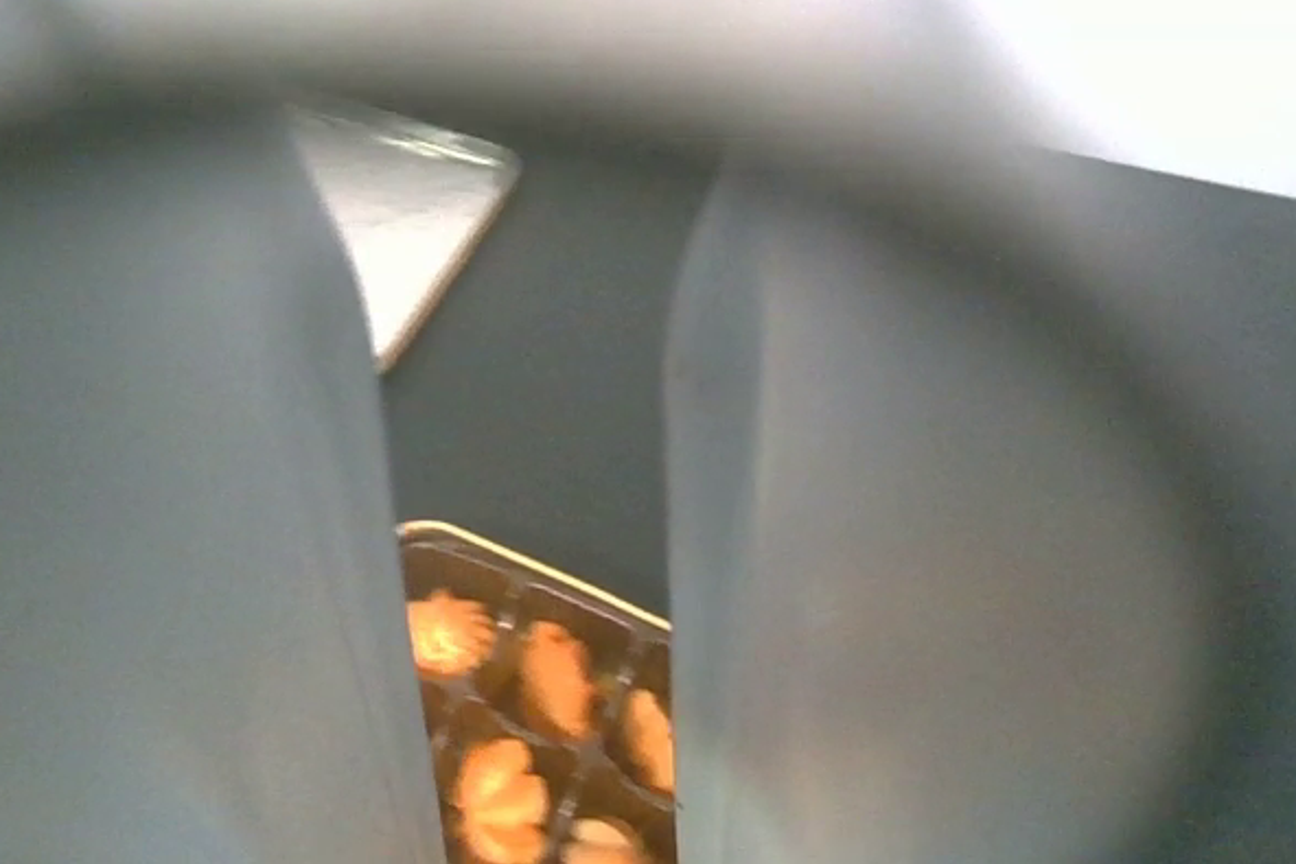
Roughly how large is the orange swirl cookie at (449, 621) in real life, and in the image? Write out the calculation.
Physical span ≈ 2.8 cm
Edge pixels: (443, 588), (460, 674)
Apparent span = √((460 − 443)² + (674 − 588)²) = 88 px
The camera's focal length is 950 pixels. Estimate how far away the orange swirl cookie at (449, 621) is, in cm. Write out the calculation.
Depth = focal length × physical span ÷ apparent span = 950 × 2.8 ÷ 88 = 30.2 cm
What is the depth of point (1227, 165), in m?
0.572
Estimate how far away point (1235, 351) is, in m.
0.471
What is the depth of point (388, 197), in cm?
51.5
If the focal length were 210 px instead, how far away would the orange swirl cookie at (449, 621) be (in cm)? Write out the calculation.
Depth = focal length × physical span ÷ apparent span = 210 × 2.8 ÷ 88 = 6.7 cm
